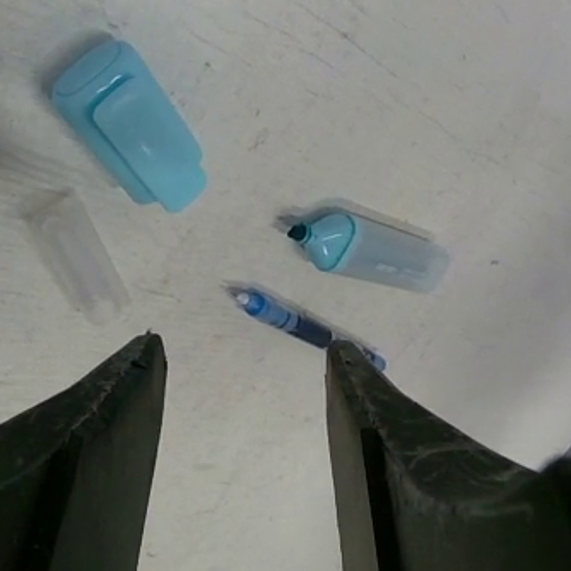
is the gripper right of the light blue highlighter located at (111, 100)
Yes.
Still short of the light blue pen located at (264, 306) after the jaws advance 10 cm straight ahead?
No.
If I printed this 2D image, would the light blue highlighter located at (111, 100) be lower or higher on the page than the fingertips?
The light blue highlighter located at (111, 100) is higher in the 2D image.
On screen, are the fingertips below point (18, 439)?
No.
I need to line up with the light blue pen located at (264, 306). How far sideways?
Looks like 0.4 cm right.
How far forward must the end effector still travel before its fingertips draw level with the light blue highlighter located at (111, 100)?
4.7 cm.
